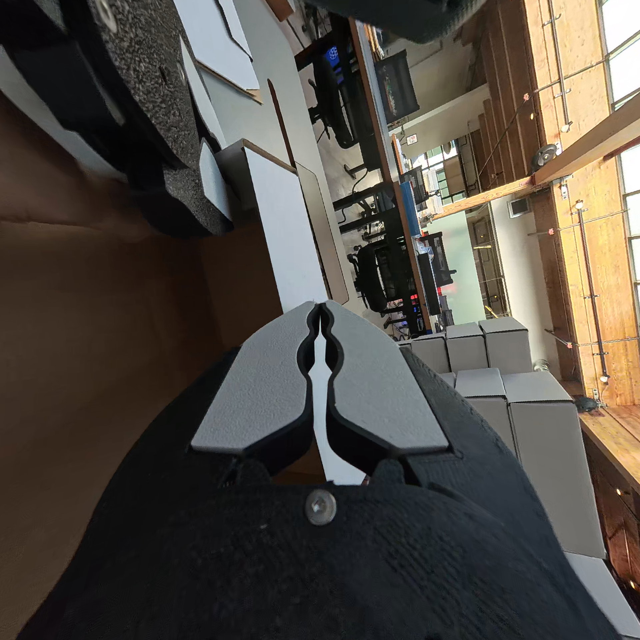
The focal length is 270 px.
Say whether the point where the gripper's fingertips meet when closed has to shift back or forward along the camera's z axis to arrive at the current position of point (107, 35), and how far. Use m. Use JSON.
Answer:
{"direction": "back", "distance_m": 0.096}

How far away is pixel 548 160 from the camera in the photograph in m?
4.846

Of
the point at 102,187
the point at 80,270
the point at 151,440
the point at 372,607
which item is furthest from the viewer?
the point at 80,270

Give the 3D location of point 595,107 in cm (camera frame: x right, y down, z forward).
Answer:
(477.9, -368.0, 465.8)

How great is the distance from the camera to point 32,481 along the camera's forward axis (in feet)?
0.370

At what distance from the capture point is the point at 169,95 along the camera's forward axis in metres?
0.073

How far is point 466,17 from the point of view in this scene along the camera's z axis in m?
0.061

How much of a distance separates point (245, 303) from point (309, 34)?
5247 mm

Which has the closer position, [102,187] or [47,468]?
[102,187]

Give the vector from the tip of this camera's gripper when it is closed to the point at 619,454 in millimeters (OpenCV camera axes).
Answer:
(4885, 2199, 4231)

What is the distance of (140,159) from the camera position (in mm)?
72

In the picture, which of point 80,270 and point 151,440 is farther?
point 80,270

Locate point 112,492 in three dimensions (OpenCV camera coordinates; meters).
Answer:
(-0.043, 0.036, 0.056)

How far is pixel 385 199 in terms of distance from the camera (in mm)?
3622

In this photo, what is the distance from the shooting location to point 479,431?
0.221ft

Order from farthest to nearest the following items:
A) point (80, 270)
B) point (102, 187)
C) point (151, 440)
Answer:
point (80, 270) → point (102, 187) → point (151, 440)

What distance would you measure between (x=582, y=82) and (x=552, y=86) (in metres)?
0.433

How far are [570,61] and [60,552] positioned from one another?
25.595 feet

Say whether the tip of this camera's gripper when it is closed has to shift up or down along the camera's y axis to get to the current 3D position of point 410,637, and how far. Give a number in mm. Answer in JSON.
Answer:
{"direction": "down", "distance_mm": 51}

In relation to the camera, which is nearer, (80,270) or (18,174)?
(18,174)

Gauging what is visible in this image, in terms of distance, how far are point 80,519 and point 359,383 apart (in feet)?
0.487

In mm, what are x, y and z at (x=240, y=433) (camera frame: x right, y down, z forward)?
(-20, 28, 67)

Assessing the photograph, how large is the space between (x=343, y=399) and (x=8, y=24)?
3.72 inches

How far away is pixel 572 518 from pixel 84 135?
17.20 inches

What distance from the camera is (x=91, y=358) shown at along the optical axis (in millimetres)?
140

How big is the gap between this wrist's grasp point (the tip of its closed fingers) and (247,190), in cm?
7.5

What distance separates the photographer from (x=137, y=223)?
10.9cm
